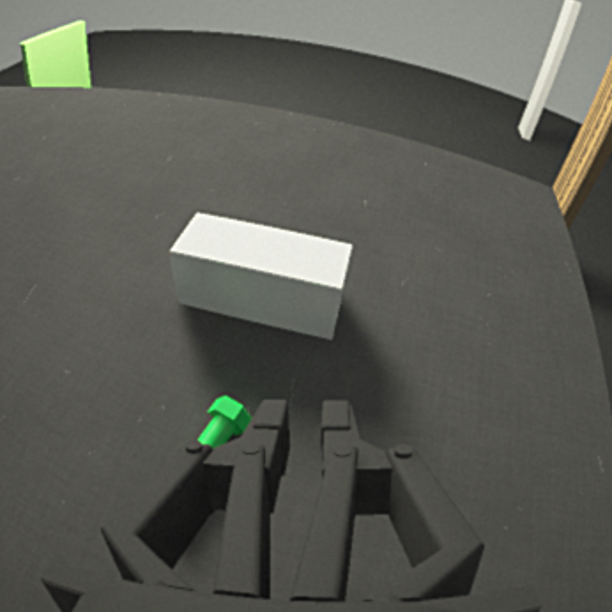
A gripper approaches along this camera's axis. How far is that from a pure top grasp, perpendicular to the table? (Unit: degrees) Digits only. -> 42
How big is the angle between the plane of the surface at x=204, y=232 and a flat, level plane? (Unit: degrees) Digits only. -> 0
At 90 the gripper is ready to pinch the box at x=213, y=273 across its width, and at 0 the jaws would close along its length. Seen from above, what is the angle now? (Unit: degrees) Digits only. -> 10
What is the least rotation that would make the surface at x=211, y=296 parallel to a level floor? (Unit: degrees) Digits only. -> 90
